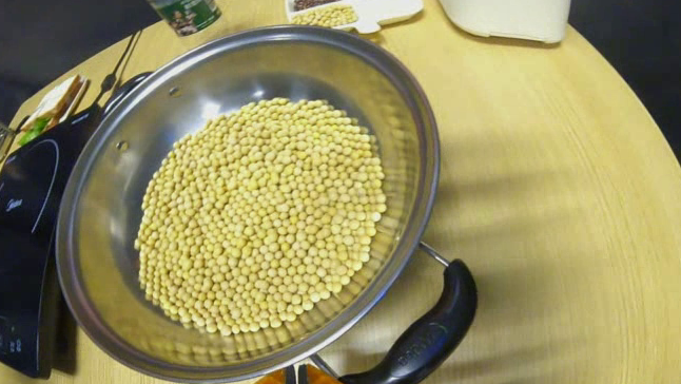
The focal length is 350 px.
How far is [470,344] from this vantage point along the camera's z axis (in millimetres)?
164

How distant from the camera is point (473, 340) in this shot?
0.541 ft

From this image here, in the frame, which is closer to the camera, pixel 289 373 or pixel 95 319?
pixel 289 373

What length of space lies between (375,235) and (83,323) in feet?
0.632

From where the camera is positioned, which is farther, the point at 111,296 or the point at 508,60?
the point at 508,60

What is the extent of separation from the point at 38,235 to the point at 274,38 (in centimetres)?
29.1

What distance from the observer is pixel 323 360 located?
0.175m

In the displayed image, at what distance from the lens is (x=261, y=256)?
20.2 centimetres

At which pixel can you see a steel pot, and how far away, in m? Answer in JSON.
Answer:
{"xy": [108, 185], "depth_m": 0.230}

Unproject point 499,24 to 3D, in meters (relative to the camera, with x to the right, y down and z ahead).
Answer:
(0.158, -0.185, 0.262)

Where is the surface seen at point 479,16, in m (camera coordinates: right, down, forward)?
(0.138, -0.191, 0.262)

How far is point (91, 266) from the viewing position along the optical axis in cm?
19.0

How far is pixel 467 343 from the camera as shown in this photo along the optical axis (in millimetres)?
165

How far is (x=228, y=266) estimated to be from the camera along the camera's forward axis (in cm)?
20.3

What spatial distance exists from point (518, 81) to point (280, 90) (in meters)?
0.206

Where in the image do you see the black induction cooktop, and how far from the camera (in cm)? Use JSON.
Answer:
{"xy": [15, 253], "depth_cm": 21.4}

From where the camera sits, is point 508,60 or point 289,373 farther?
point 508,60

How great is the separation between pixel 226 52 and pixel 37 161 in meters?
0.279

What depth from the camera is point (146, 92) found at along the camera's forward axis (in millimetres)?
237

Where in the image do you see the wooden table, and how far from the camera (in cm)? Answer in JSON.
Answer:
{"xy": [564, 238], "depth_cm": 18.2}
